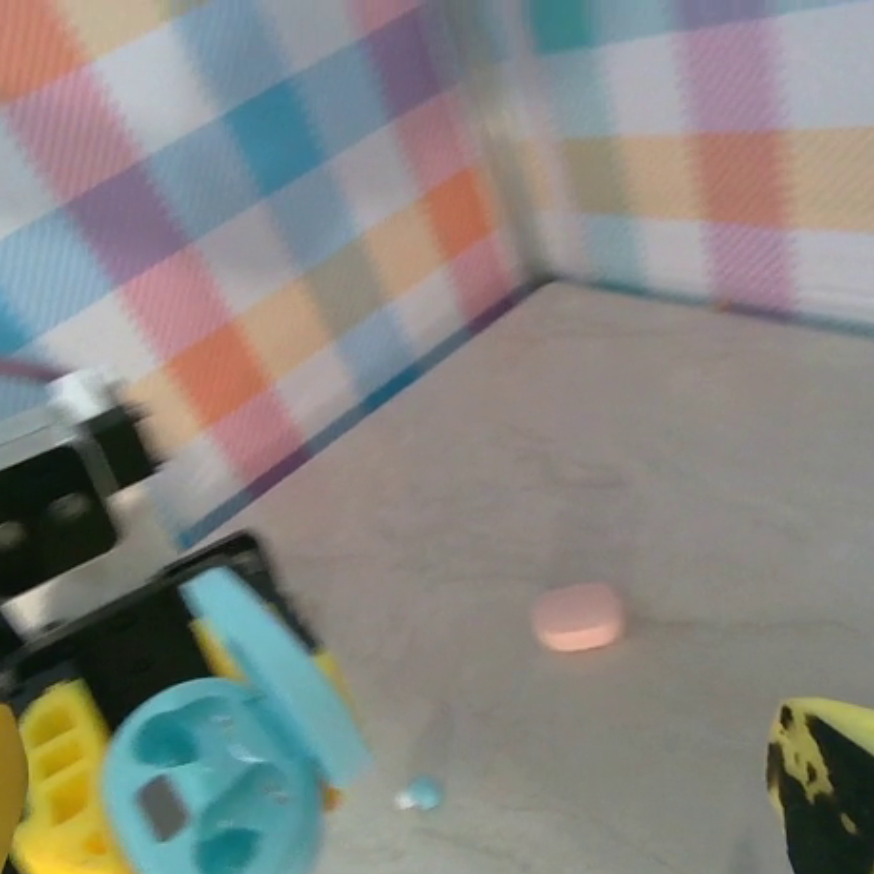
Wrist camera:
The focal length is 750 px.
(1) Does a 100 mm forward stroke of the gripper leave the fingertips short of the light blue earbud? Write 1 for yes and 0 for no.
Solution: 1
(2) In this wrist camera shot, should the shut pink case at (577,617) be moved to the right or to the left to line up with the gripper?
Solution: left
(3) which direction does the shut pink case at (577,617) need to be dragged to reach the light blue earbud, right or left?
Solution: left
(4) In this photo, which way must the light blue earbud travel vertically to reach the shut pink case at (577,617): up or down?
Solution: up
